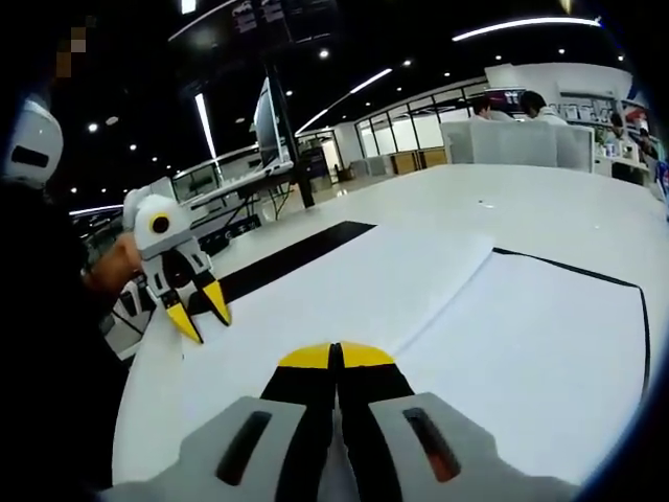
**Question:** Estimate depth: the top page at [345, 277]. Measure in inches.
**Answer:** 9.0 inches from the camera.

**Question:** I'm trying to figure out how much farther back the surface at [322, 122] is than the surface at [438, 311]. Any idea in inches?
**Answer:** The surface at [322, 122] is farther by 192.6 inches.

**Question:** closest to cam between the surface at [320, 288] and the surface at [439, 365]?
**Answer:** the surface at [439, 365]

